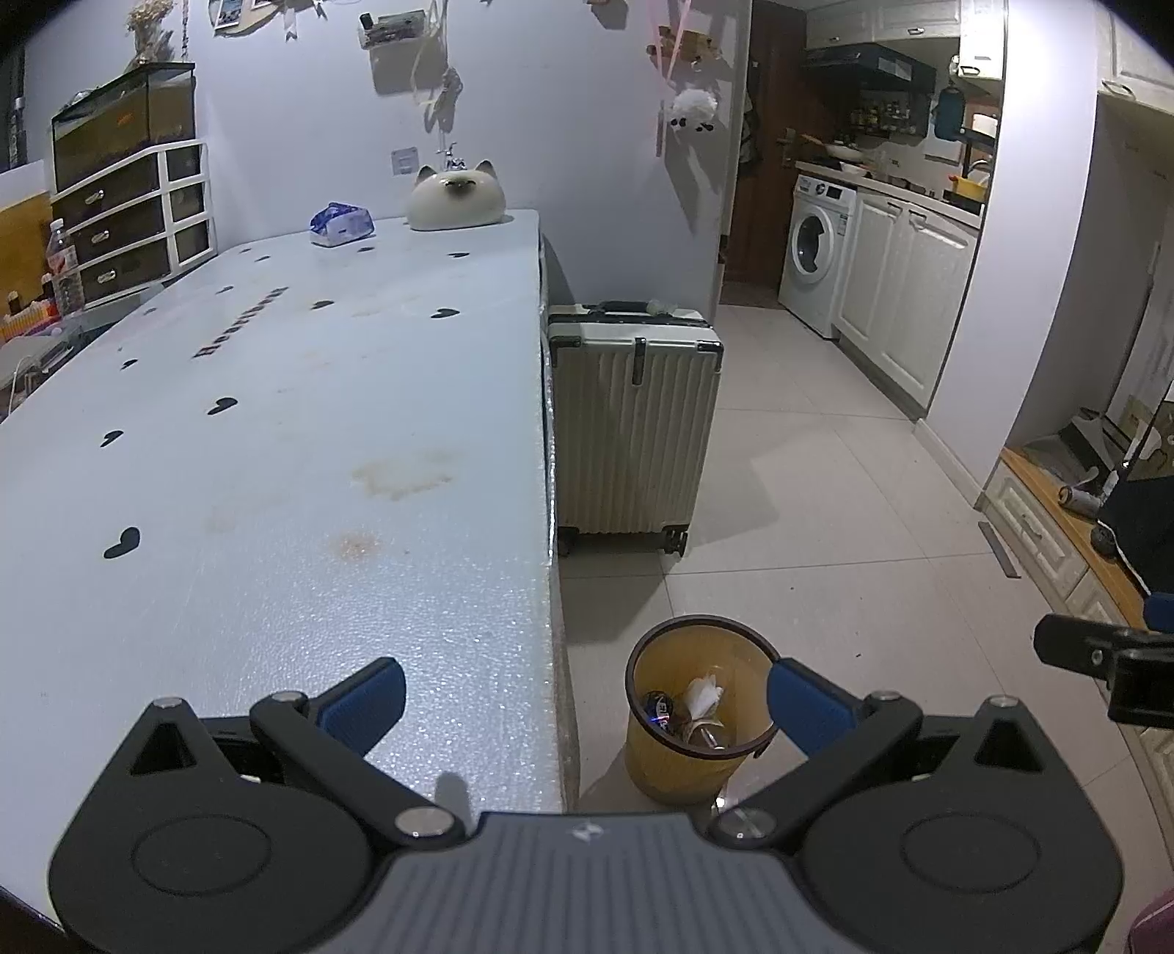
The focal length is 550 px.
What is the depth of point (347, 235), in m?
0.775
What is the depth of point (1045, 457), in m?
1.320
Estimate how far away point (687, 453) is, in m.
1.156
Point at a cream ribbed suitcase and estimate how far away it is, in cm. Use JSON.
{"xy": [637, 379], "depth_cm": 102.9}
